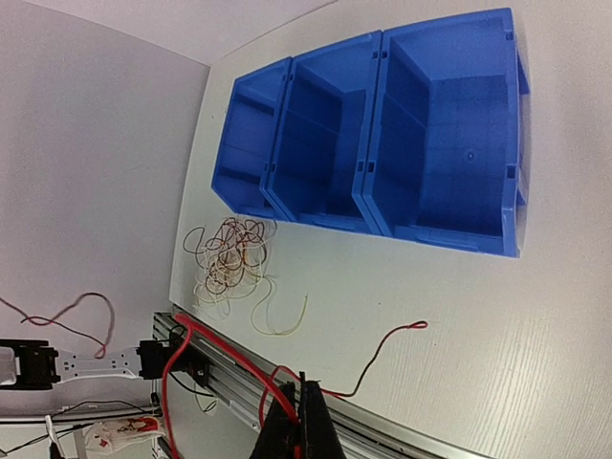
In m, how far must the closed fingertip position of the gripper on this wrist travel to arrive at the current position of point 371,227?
0.287

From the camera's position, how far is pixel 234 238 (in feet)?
2.186

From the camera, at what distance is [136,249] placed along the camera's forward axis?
80.2cm

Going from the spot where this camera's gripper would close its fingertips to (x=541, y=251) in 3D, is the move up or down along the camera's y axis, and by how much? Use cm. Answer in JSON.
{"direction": "up", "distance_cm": 2.9}

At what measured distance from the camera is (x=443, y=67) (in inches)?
13.95

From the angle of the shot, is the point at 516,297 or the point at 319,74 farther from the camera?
the point at 319,74

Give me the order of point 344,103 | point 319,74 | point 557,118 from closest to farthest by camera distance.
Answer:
point 557,118
point 319,74
point 344,103

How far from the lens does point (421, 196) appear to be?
39.4 centimetres

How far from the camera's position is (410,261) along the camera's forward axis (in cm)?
39.8

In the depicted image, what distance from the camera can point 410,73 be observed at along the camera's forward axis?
0.356m

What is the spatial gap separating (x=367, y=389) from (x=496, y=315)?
0.204 meters

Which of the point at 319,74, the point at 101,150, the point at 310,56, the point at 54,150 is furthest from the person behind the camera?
the point at 101,150

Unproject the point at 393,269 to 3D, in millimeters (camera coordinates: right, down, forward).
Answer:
(122, 51, 413)

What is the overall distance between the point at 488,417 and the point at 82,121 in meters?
0.971

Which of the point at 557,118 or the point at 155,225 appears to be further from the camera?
the point at 155,225

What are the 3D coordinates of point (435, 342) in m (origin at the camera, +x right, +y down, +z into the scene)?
(0.164, 0.136, 0.359)

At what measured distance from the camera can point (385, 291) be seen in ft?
1.370

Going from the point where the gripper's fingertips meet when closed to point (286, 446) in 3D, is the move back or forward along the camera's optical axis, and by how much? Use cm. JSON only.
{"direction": "back", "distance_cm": 2.8}

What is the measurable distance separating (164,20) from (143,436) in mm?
1121

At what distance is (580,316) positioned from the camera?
0.244 meters

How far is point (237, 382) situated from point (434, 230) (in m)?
0.478

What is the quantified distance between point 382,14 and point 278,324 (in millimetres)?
562

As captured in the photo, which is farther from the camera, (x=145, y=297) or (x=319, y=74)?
(x=145, y=297)

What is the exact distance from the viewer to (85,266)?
27.68 inches

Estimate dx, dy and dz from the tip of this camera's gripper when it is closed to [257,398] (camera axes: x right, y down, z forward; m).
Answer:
(-0.075, 0.255, 0.451)

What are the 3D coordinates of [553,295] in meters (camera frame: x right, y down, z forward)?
(0.267, 0.068, 0.270)

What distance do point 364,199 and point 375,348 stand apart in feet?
0.696
